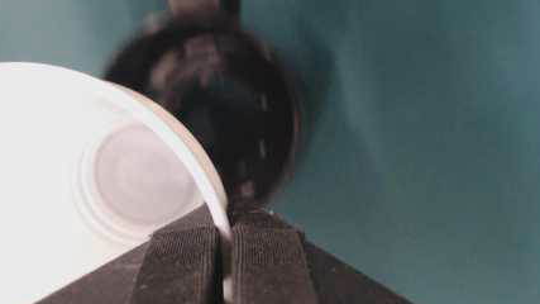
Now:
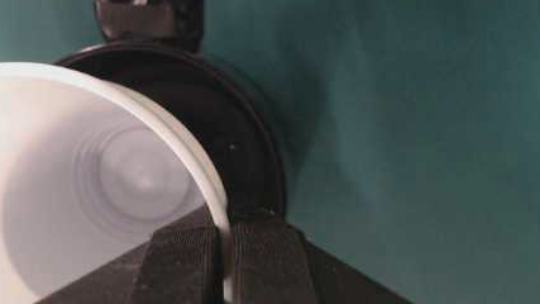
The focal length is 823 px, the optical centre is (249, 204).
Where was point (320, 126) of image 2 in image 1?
[331, 82]
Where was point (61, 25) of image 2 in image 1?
[135, 17]
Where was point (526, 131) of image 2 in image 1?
[487, 79]
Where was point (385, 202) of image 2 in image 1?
[382, 138]
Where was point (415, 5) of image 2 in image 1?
out of view
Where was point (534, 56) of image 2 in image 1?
[489, 22]
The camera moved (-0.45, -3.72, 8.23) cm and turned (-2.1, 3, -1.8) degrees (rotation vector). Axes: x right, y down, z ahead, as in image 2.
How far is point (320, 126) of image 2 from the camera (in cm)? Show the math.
Match in image 1: (331, 82)
Lens distortion: small
With the camera's turn undone = (331, 82) rotated by (2.1, -3, 1.8) degrees = (292, 54)
Disparity in y = 54 - 126 = -72 px
Pixels from centre = 54 - 204 = -150 px
Depth = (focal length * move down - pixels from centre * move ahead) / disparity = (823 * (-3.72) - (-150) * 8.23) / (-72) = (-3061.56 - (-1234.5)) / (-72) = -1827.06 / (-72) = 25.4 cm
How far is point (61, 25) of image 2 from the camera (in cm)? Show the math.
Match in image 1: (135, 17)
Lens distortion: small
With the camera's turn undone = (135, 17) rotated by (2.1, -3, 1.8) degrees = (96, -21)
Disparity in y = -21 - 25 = -46 px
Pixels from centre = -21 - 204 = -225 px
Depth = (focal length * move down - pixels from centre * move ahead) / disparity = (823 * (-3.72) - (-225) * 8.23) / (-46) = (-3061.56 - (-1851.75)) / (-46) = -1209.81 / (-46) = 26.3 cm
